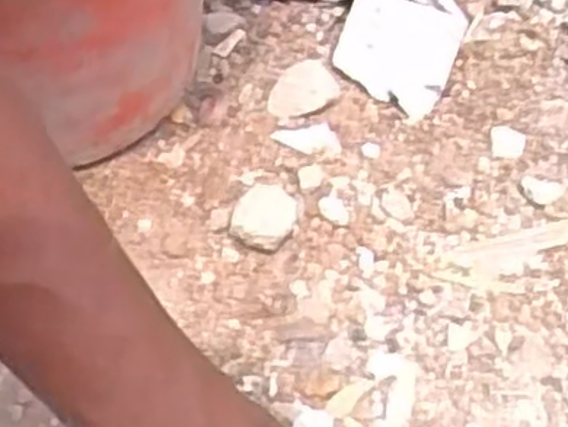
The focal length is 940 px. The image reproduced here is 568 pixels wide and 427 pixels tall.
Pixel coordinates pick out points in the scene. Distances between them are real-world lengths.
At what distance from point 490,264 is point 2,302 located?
0.321 meters

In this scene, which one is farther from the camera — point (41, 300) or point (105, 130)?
point (105, 130)

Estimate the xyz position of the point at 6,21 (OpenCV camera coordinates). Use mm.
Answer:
(-124, -86, 408)

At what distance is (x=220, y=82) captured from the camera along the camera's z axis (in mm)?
617

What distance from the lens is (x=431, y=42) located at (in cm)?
60.6

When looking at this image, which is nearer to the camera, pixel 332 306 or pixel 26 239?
pixel 26 239

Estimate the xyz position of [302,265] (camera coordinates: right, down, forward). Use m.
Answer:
(0.010, 0.030, 0.546)

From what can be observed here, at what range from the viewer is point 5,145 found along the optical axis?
0.989 feet

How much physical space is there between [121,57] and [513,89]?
0.260m

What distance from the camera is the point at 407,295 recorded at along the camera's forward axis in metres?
0.542

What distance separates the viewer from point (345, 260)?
0.550 m

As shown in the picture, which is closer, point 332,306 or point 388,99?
point 332,306

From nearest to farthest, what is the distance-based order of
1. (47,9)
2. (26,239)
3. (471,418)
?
(26,239) < (47,9) < (471,418)

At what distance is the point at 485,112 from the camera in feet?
1.995

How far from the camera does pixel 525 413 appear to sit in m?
0.513

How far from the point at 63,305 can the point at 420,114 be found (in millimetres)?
349

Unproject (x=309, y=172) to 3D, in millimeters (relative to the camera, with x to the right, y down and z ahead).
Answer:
(15, -25, 575)

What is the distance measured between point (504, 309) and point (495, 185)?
8.1cm

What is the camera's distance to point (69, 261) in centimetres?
31.0

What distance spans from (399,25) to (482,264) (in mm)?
165

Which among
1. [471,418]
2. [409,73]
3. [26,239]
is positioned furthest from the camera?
[409,73]

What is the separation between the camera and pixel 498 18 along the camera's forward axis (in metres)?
0.643

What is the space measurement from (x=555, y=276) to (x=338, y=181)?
13.3 centimetres
